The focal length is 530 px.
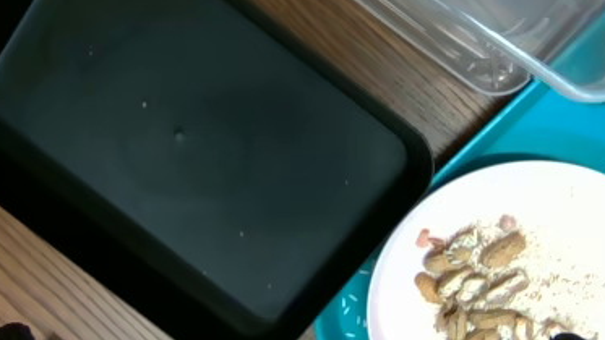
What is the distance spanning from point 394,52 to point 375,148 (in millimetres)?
58

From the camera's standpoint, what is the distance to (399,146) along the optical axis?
322 mm

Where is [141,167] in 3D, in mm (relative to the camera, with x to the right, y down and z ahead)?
(-104, -2, 338)

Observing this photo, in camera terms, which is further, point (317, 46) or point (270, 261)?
point (270, 261)

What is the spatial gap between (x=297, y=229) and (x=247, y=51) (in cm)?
11.5

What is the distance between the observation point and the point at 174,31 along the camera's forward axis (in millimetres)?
322

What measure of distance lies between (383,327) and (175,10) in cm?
23.5

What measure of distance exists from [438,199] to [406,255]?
0.041 metres

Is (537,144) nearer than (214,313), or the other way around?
(537,144)

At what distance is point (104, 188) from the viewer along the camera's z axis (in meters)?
0.343

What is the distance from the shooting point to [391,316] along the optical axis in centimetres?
33.1

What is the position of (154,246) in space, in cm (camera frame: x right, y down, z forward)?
(-9.8, 5.1, 34.6)

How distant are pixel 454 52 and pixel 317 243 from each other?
0.471 feet

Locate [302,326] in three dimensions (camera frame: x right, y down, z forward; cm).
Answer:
(0.0, 9.8, 33.1)

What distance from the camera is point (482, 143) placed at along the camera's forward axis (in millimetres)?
311

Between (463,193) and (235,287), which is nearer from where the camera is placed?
(463,193)

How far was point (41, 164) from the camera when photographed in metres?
0.343

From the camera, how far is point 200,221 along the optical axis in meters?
0.341

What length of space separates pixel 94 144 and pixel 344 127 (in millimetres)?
161

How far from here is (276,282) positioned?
34.3cm

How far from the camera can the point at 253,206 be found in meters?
0.336
